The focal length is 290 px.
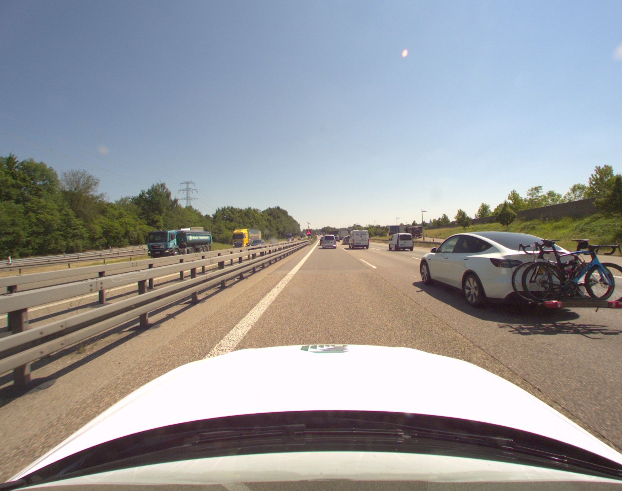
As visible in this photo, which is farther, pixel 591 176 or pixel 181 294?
pixel 591 176

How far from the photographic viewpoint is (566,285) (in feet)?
14.2

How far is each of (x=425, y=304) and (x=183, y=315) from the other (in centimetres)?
511

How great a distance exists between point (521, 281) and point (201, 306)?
20.9 feet

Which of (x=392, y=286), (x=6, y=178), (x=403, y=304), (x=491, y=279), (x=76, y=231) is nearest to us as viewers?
(x=491, y=279)

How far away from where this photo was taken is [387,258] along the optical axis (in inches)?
779

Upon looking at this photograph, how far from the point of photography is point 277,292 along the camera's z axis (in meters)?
8.11

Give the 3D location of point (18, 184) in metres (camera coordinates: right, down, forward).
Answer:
(-39.90, -8.23, 40.59)

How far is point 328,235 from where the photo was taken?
118ft

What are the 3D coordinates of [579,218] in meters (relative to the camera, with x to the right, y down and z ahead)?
(32.61, -3.24, 33.56)

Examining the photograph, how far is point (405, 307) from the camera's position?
6.19 meters

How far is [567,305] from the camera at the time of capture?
13.2ft

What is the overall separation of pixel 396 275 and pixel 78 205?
61.8 m

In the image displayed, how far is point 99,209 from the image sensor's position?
59.2 metres

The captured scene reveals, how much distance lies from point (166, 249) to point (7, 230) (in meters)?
21.3

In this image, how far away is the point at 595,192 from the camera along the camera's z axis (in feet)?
108

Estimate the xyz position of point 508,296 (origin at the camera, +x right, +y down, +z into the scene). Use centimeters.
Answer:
(342, 86, 487)

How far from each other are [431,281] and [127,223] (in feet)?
229

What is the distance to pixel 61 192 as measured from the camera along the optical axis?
163ft

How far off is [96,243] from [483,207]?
8484cm

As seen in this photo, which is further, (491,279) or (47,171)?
(47,171)

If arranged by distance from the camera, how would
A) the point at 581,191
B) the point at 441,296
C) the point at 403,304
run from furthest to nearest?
the point at 581,191 → the point at 441,296 → the point at 403,304

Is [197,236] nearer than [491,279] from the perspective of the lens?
No
